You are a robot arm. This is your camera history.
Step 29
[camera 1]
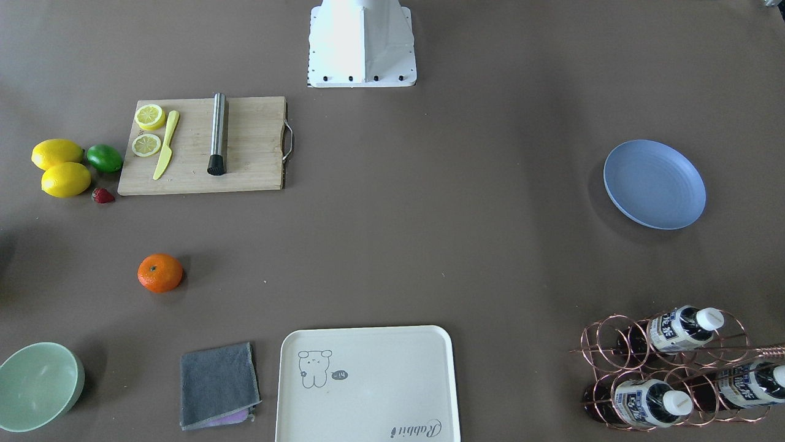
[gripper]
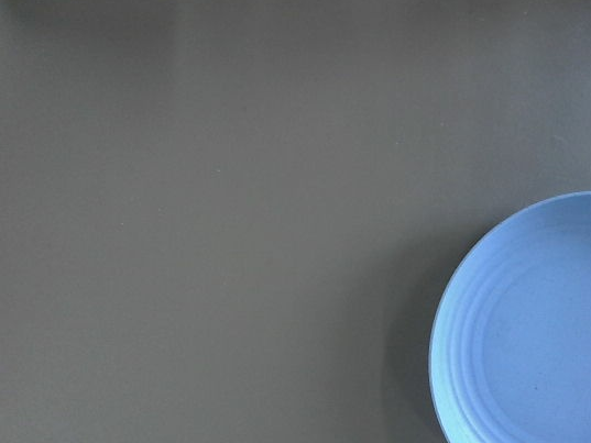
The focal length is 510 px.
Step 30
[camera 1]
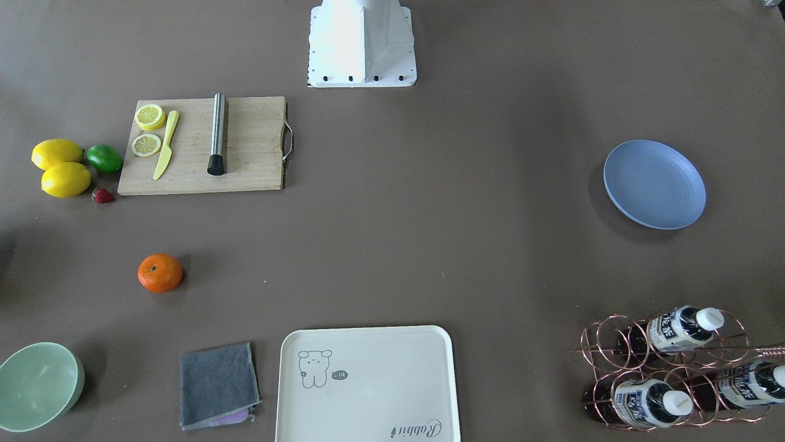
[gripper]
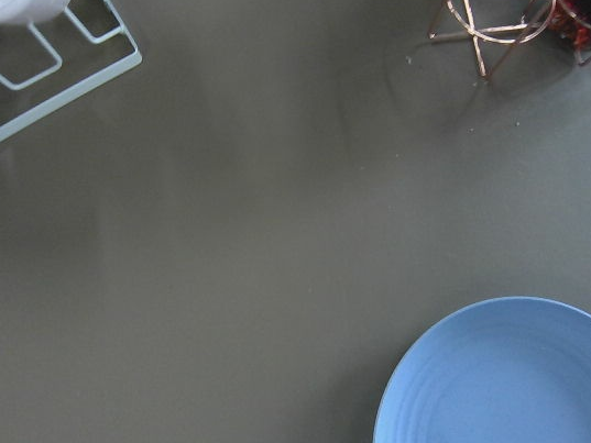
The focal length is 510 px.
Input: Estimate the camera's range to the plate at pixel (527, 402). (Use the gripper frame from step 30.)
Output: The depth is 15.0 inches.
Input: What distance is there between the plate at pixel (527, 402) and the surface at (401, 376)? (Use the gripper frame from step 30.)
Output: Somewhere around 4.1 inches.
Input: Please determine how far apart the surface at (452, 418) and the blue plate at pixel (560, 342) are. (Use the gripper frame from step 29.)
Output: roughly 3.8 inches
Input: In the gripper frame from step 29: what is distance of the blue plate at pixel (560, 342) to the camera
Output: Somewhere near 13.9 inches.
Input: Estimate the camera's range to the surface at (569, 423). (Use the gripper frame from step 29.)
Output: Roughly 13.7 inches.
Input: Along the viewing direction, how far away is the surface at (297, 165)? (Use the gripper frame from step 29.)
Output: I'd say 14.0 inches.
